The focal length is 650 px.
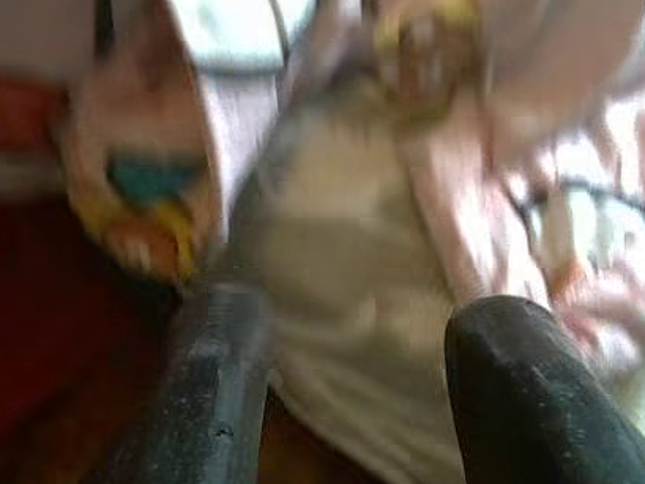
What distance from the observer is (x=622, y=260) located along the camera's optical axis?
29.8 cm

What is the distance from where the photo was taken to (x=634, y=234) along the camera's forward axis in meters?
0.303

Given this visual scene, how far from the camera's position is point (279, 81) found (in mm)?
278

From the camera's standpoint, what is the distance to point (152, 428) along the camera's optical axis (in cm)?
6.2

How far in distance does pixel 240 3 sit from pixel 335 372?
214 mm

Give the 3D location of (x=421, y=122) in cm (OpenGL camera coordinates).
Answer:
(4.7, 5.7, -31.0)

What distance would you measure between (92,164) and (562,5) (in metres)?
0.225

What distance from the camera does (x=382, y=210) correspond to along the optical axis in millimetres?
316

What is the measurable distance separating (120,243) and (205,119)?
0.315 feet

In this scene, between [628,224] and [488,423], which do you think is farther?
[628,224]

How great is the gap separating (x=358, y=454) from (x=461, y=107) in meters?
0.270

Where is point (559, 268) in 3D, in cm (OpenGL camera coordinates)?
(11.1, -1.3, -29.8)

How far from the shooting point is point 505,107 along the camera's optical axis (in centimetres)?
30.3

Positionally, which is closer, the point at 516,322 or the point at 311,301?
the point at 516,322

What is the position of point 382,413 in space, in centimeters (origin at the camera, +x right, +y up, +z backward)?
(3.7, -10.8, -38.9)

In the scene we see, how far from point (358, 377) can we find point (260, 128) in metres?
0.163

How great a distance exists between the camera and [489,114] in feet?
1.002

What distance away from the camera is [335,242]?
1.062 feet

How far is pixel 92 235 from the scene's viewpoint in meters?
0.325

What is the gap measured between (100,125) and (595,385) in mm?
278

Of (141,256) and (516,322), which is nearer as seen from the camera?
(516,322)

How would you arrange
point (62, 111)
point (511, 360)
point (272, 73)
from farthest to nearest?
1. point (62, 111)
2. point (272, 73)
3. point (511, 360)

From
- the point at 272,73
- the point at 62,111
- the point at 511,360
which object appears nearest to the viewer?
the point at 511,360
